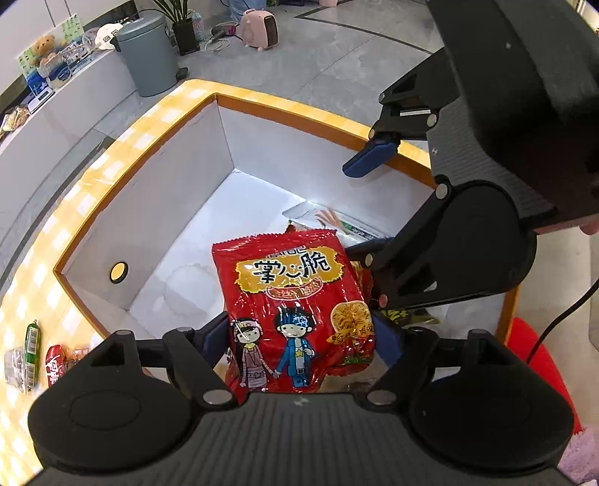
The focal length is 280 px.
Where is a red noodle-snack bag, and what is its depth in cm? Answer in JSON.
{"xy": [295, 306], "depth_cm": 12.8}
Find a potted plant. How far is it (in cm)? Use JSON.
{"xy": [183, 27], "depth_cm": 108.1}
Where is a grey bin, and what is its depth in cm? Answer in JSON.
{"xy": [147, 51], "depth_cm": 84.3}
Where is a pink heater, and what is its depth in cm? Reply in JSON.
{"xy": [258, 28], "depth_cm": 107.3}
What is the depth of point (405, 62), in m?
1.181
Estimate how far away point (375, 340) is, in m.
0.121
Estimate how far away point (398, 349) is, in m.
0.096
